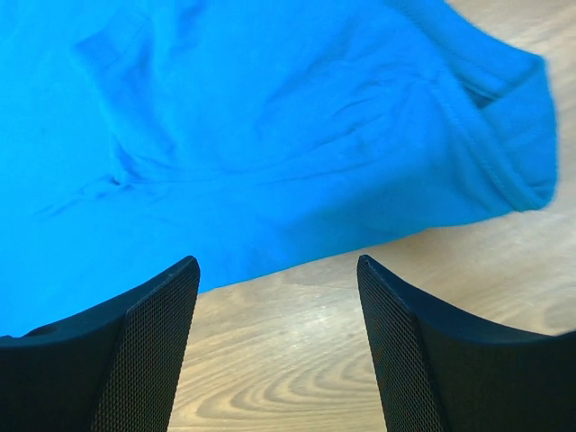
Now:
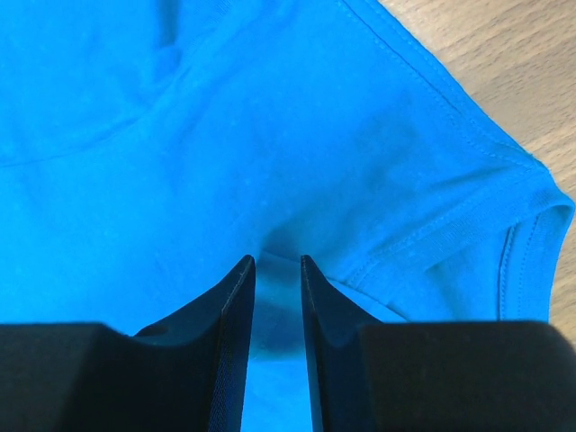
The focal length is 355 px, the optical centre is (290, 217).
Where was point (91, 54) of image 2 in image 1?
out of view
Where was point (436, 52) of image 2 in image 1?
out of view
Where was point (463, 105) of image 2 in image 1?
out of view
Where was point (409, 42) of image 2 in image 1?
out of view
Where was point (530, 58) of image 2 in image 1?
out of view
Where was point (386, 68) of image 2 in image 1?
out of view
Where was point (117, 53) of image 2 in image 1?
out of view
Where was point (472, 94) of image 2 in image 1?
out of view
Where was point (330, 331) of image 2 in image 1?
on the gripper
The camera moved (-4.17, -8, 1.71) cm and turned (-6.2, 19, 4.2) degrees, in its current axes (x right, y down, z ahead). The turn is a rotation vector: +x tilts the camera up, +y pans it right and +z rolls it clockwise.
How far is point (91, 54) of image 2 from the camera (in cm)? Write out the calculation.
Same point in image 1: out of view, so can't triangulate
Depth ~ 14.0 cm
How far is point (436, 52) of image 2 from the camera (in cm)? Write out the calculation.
Same point in image 1: out of view, so can't triangulate
Depth ~ 13.7 cm
